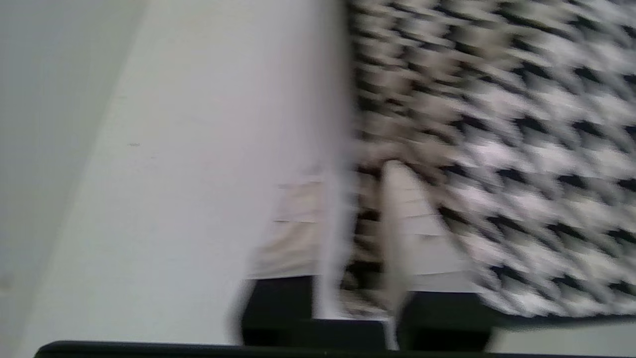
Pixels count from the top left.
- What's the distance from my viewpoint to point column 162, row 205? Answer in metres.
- 0.185 m
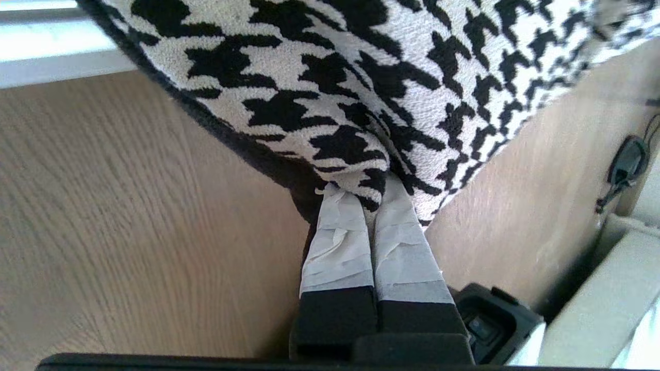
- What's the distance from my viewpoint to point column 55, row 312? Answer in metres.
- 0.324 m
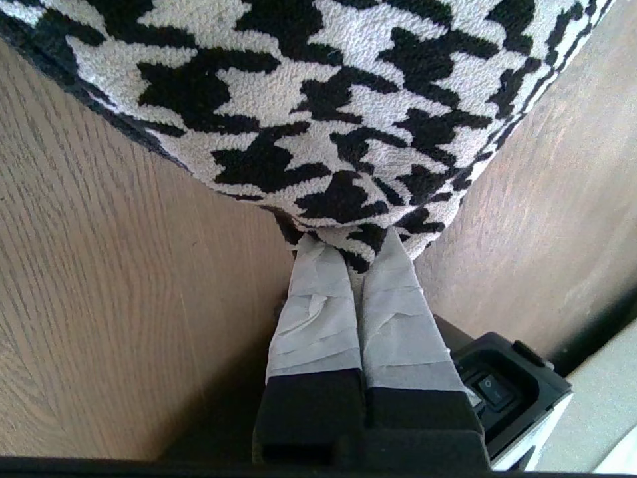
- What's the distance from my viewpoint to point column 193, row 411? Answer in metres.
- 0.558 m
